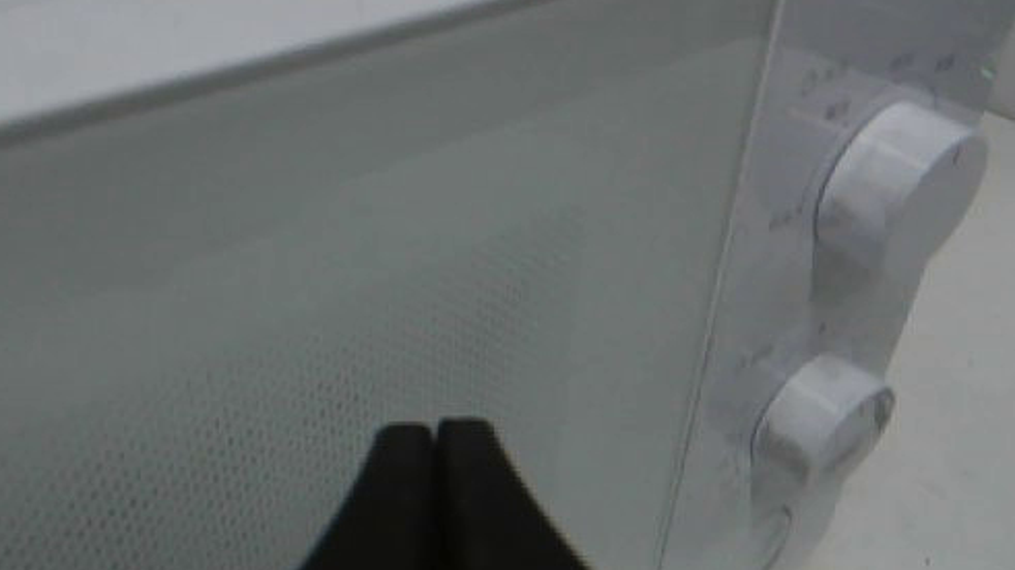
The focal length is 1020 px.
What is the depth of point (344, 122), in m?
0.123
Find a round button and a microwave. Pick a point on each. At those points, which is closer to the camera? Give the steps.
Round button: pixel (900, 188), depth ≈ 20.7 cm
Microwave: pixel (205, 164), depth ≈ 11.4 cm
Comparison: 11.4 < 20.7
Closer: microwave
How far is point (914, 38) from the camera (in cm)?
21.0
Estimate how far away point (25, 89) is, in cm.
10.3
